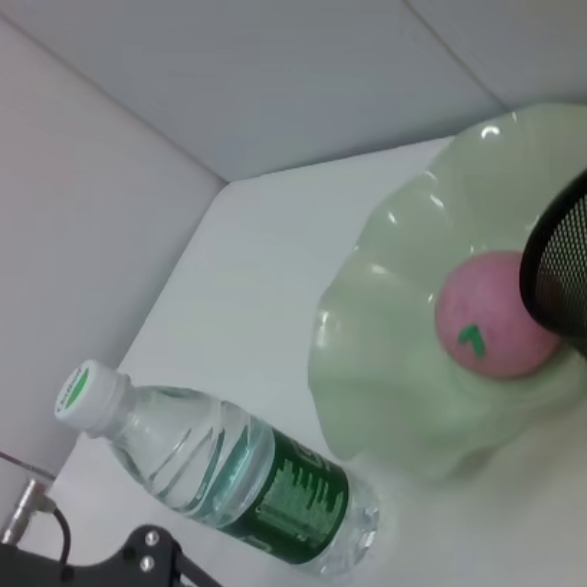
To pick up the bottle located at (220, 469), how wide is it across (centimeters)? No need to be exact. Roughly 6 centimeters.
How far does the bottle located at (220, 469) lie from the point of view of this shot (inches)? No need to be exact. Somewhere near 16 inches.
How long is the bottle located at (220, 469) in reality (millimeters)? It's 179 millimeters long.
